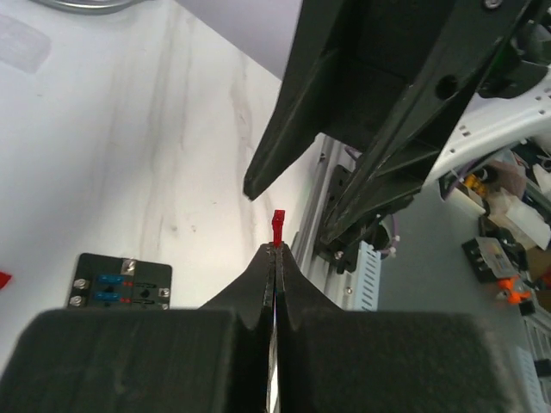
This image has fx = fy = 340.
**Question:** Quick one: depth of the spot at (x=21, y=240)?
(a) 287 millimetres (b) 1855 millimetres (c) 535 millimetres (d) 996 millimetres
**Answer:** (a)

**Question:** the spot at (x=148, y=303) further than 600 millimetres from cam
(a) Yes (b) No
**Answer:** (b)

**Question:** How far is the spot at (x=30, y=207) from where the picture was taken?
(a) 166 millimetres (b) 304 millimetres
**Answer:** (b)

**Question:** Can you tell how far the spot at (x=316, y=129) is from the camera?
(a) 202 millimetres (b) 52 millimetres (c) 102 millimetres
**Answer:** (a)

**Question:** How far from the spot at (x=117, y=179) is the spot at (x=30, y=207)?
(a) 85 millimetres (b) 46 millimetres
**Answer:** (a)

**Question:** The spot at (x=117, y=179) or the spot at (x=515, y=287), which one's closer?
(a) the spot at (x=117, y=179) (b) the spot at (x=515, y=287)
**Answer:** (a)

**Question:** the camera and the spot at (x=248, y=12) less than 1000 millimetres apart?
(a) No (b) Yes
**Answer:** (b)

